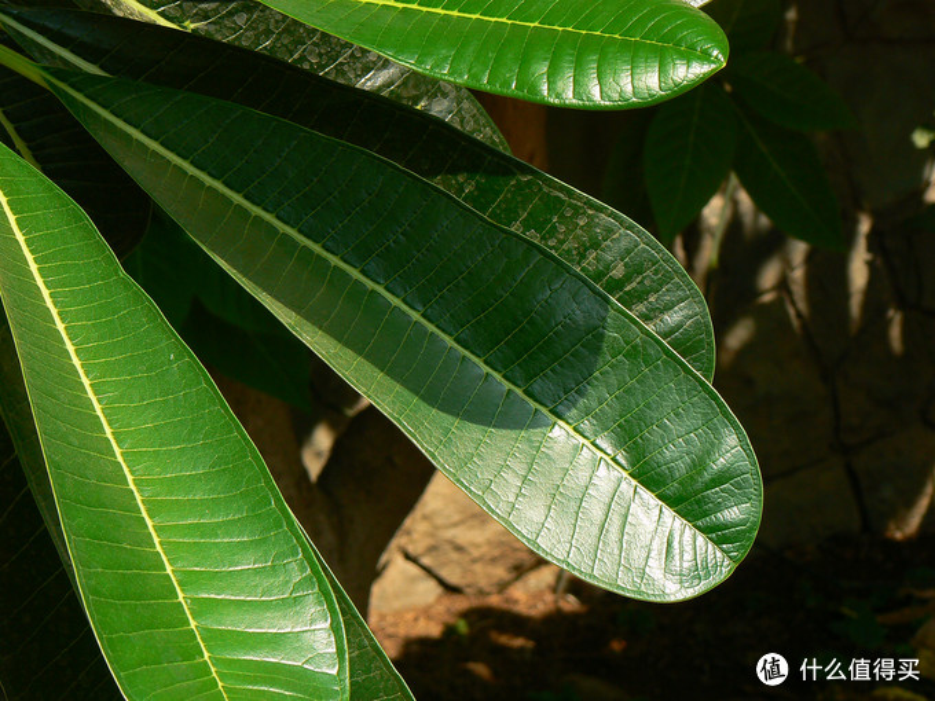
Q: Estimate the camera's range to the small leaf in background located at (x=688, y=156). Report lengths in centimeters. A rough figure will do.
A: 69 cm.
Q: If you measured straight from the spot at pixel (x=172, y=358) to the sunlit leaf located at (x=453, y=340) with a ruler, what would you get? Report lengths in centimeters. A rough figure will do.
A: 7 cm.
Q: Along the viewing direction, how far away is the sunlit leaf located at (x=453, y=340)? Report lengths in centimeters. A rough figure will do.
A: 37 cm.
Q: From the camera's viewpoint, is the spot at pixel (x=172, y=358) closer in than the spot at pixel (x=222, y=4)? Return a boolean.
A: True
